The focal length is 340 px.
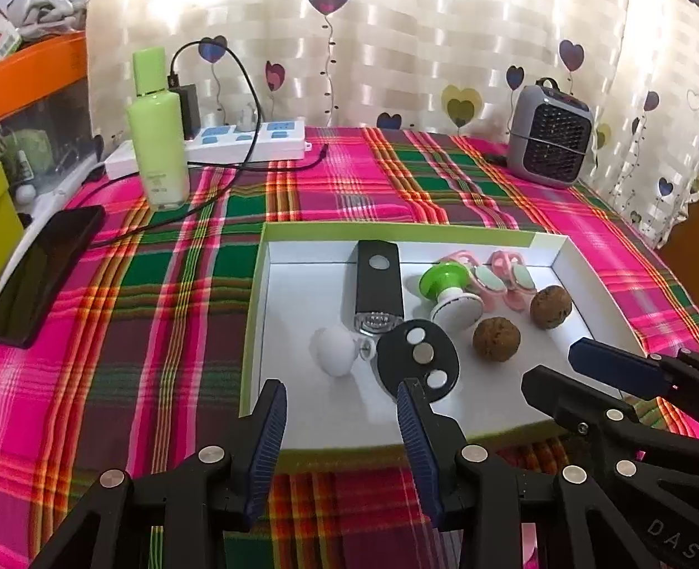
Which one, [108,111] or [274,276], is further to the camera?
[108,111]

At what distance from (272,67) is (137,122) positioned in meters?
0.278

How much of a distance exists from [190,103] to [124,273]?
0.226 meters

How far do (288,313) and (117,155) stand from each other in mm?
339

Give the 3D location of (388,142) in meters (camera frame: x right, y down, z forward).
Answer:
(0.053, -0.194, 0.439)

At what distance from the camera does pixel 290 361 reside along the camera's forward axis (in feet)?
0.591

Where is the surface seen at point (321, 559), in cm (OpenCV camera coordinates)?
(-1.1, 11.5, 11.0)

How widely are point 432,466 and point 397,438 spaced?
8.8 cm

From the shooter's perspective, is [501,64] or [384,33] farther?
[501,64]

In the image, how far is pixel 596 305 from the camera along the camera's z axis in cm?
20.7

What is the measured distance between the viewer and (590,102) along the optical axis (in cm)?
45.3

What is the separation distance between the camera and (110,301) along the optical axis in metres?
0.200

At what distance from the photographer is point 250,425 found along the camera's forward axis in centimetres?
8.7

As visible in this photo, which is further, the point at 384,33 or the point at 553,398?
the point at 384,33

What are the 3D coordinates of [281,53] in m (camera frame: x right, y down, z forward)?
(-0.095, -0.334, 0.408)

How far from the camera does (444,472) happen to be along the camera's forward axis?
0.228 feet

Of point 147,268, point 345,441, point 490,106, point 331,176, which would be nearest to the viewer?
point 345,441

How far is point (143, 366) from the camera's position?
0.169 metres

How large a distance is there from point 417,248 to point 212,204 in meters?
0.190

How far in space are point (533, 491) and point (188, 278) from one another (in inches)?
9.03

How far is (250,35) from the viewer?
1.270ft

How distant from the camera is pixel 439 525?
0.062 m

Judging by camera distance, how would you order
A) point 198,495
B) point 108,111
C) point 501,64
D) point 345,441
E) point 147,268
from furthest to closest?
point 501,64, point 108,111, point 147,268, point 345,441, point 198,495
